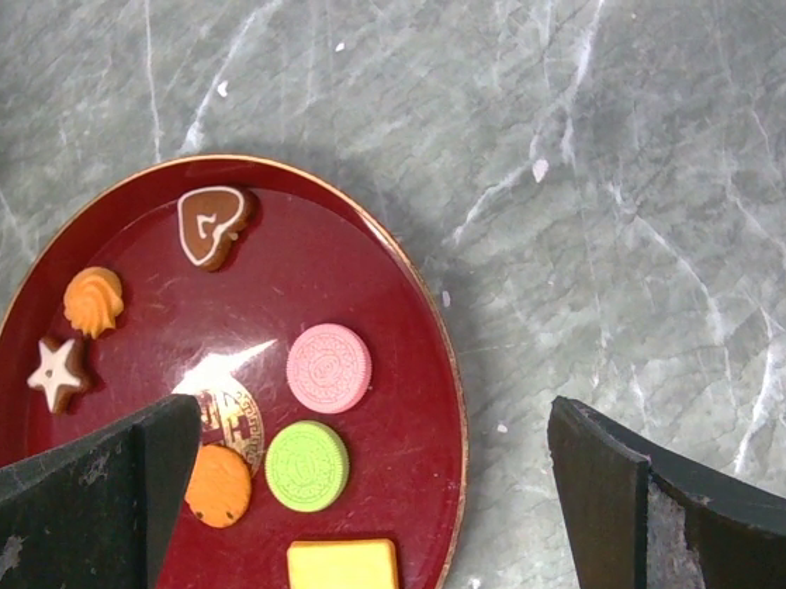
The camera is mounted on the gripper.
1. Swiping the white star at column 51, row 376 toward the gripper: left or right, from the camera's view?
right
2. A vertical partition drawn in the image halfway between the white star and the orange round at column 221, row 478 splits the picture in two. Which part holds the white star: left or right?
left
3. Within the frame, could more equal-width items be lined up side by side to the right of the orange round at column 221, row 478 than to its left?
yes
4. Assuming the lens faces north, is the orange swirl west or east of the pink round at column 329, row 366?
west
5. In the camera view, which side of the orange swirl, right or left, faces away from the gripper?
left
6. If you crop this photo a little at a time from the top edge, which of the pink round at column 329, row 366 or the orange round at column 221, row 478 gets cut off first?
the pink round
